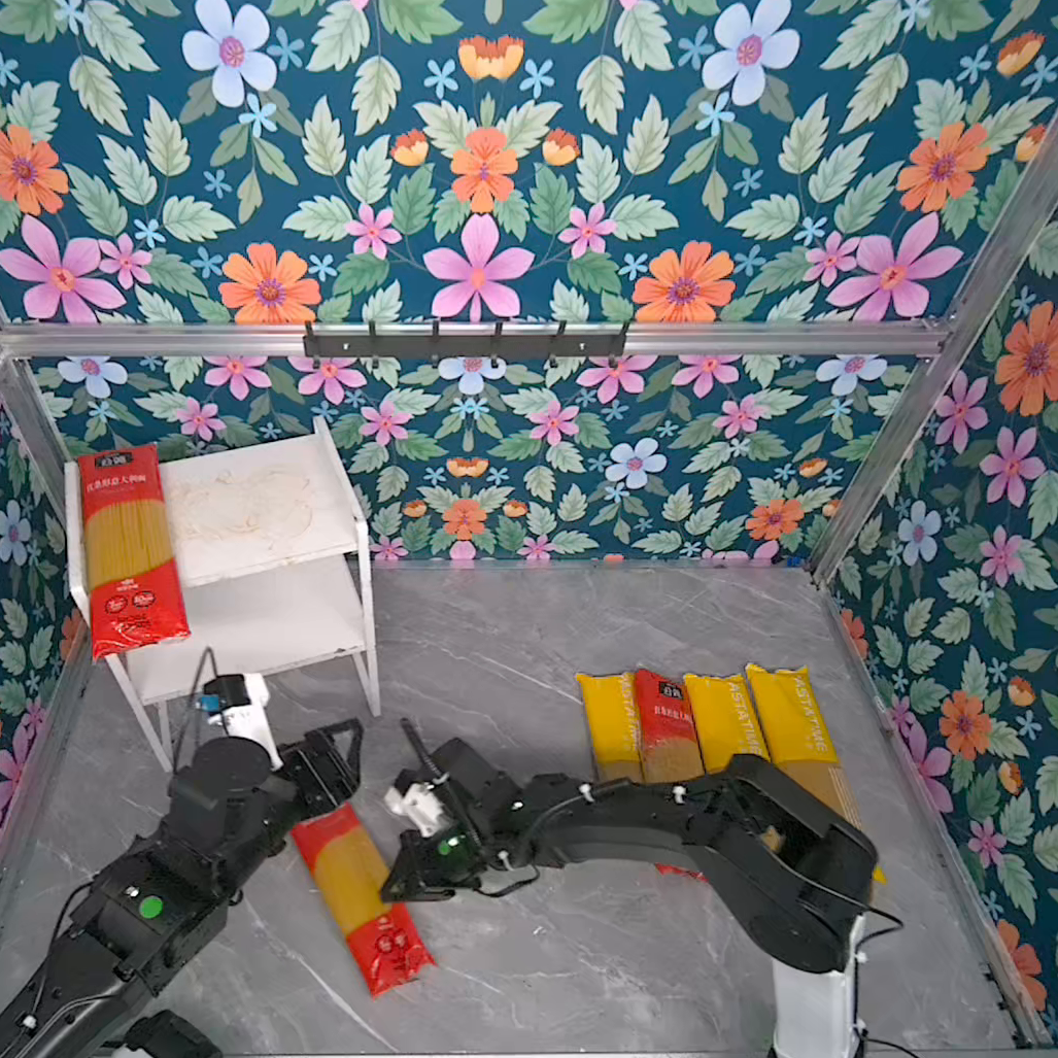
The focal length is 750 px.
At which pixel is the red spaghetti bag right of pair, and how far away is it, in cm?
(134, 585), 72.1 cm
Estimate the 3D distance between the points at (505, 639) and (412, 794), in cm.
35.4
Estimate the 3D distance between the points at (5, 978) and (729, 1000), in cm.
80.8
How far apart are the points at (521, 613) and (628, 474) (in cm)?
26.4
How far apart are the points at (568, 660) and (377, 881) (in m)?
0.43
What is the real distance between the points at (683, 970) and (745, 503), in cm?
70.2
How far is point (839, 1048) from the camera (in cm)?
60.5
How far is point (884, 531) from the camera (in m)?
1.12
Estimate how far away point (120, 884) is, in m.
0.53
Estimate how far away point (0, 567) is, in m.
1.02
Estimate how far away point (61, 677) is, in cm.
116.0
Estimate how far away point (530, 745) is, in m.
1.03
